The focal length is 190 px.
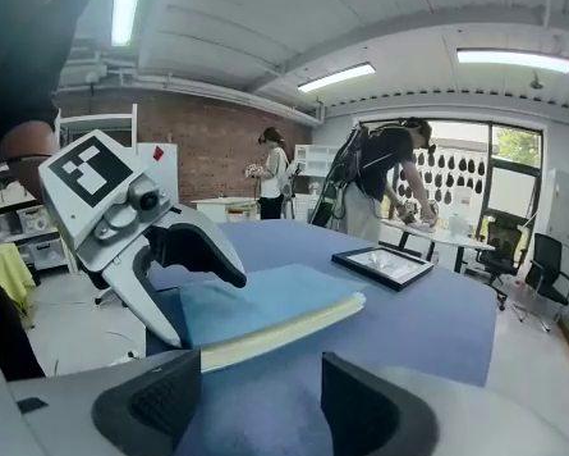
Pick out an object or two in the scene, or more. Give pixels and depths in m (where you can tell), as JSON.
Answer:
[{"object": "person", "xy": [386, 176]}, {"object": "brick wall", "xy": [207, 137], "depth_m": 3.261}]

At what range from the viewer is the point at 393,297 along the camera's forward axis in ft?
0.892

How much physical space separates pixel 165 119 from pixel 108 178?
11.920 ft

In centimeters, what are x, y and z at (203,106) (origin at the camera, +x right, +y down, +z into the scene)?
(-137.1, -221.6, 309.0)

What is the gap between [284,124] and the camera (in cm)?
430.7

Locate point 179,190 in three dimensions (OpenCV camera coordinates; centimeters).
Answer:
(-182.1, -70.9, 313.6)

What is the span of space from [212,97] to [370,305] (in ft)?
13.345

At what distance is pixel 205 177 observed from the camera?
3.386 m

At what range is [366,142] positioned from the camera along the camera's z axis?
1.195 metres

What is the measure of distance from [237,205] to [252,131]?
2.124 m

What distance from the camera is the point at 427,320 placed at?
216 millimetres

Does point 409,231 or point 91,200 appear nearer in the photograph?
point 91,200

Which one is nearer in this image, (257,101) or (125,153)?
(125,153)

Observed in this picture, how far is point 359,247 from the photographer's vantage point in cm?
52.2

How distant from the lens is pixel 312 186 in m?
4.360

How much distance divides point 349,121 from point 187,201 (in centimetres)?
394.2

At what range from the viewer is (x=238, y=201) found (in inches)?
109.32

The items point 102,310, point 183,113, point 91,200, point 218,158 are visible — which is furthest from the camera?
point 218,158
